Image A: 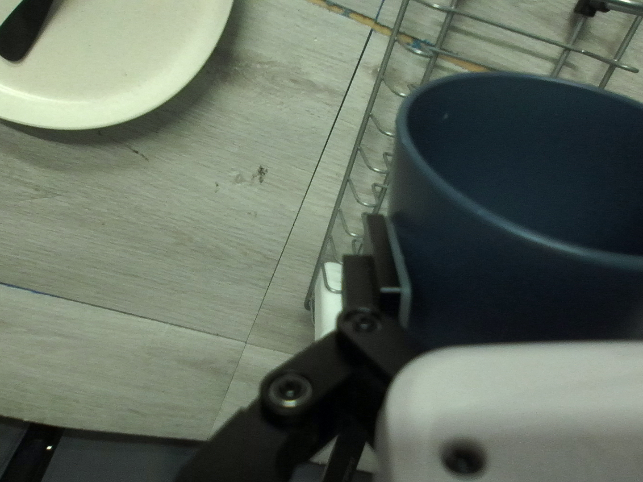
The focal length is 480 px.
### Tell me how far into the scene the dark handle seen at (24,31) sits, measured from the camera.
approximately 0.319 metres

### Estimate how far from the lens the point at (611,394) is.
approximately 0.072 metres

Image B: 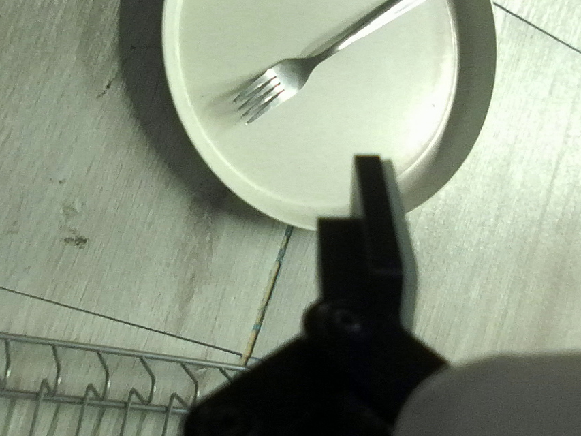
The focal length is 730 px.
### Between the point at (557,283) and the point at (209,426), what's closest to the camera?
the point at (209,426)

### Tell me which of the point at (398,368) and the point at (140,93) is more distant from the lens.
the point at (140,93)

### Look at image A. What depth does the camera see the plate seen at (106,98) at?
approximately 0.341 metres

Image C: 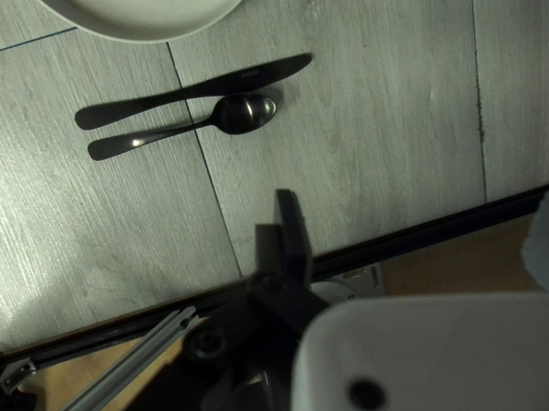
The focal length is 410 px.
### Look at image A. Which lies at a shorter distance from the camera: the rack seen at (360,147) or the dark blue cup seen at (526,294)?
the dark blue cup

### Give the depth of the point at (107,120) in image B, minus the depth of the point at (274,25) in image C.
0.063 metres

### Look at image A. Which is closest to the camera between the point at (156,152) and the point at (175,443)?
the point at (156,152)

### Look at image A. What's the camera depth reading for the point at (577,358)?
approximately 0.078 metres

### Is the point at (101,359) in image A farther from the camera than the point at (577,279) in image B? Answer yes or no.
no

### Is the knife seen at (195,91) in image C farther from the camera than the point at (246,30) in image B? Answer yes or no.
no

